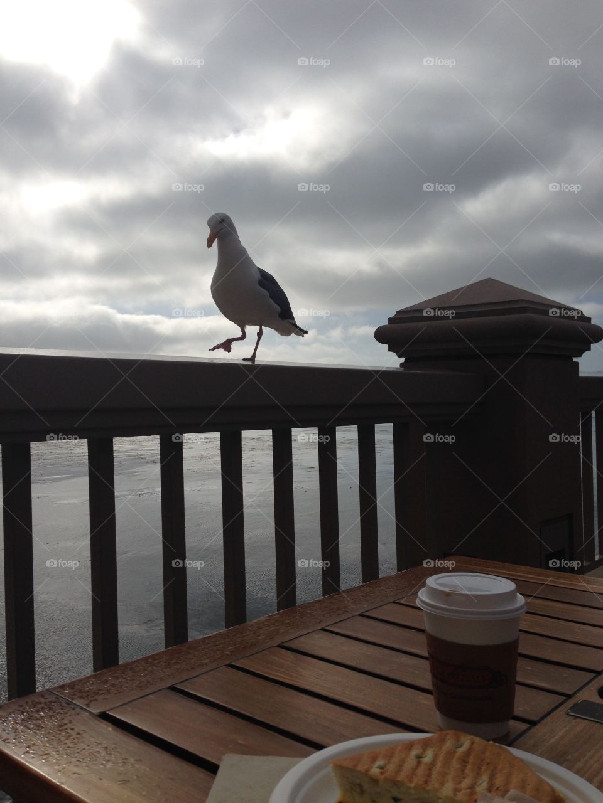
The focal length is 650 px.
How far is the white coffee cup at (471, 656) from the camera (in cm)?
67.1
